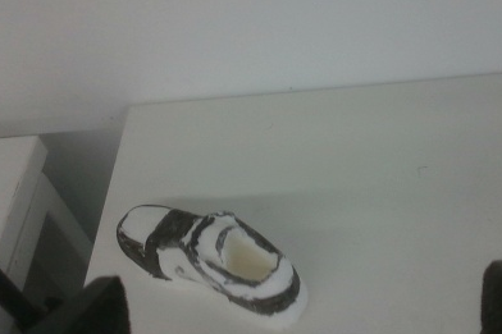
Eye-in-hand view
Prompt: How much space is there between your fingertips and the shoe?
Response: 0.281 m

